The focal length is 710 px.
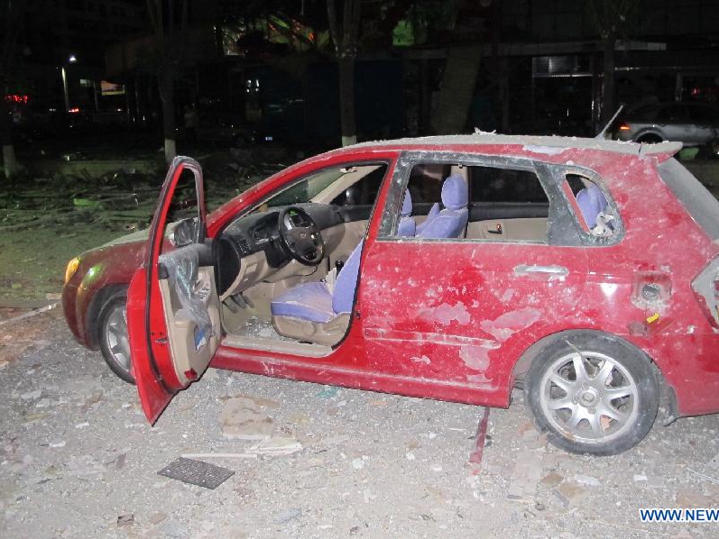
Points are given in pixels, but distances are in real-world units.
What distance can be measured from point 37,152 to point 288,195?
22541 millimetres

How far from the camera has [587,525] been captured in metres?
3.34

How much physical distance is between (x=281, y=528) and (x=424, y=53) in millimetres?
22116

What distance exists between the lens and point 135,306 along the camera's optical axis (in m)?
3.84

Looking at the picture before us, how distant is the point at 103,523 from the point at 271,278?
7.79ft

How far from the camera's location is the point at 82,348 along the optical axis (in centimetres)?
586

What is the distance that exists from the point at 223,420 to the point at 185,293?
919mm

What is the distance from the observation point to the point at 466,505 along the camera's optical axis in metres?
3.55

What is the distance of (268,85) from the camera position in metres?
26.7

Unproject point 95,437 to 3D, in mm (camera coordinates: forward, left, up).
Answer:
(4389, 1625, -1035)

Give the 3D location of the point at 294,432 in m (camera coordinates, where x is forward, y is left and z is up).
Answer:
(4.37, 0.40, -1.00)

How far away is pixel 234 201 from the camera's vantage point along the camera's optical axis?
4688 mm

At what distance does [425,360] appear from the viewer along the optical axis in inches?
160

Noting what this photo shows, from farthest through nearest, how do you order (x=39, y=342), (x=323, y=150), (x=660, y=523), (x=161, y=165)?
(x=323, y=150)
(x=161, y=165)
(x=39, y=342)
(x=660, y=523)

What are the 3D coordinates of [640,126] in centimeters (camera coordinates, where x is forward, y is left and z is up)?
(1746, -700, 356)

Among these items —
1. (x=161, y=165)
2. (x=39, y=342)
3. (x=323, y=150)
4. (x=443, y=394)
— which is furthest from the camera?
(x=323, y=150)

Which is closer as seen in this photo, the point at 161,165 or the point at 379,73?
the point at 161,165

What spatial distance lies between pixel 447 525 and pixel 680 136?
16.3m

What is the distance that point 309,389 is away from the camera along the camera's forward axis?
195 inches

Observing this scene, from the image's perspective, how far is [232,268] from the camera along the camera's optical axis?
4908mm

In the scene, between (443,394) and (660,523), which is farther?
(443,394)

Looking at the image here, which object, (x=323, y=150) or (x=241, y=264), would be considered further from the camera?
(x=323, y=150)

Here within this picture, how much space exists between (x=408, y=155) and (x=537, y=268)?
1013mm
